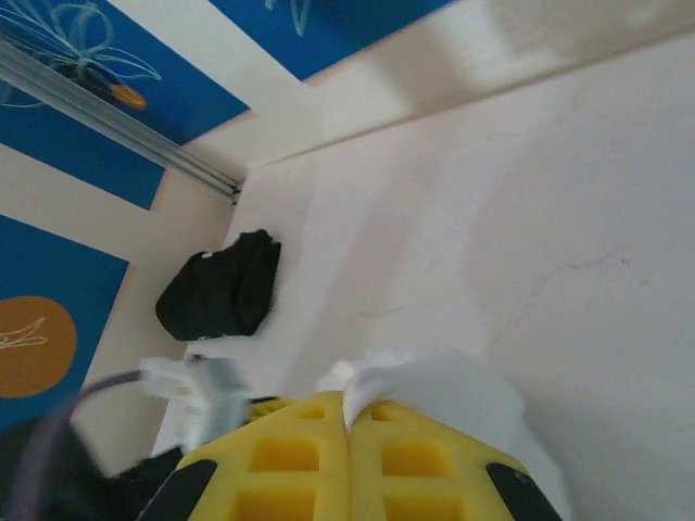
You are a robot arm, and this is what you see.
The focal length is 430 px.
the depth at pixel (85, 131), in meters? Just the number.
0.764
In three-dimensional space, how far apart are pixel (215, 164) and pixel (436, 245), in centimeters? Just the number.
58.9
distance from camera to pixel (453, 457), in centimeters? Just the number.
6.5
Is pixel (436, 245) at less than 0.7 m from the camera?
yes
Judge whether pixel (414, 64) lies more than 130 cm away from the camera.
no
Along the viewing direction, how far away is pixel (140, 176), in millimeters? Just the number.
833
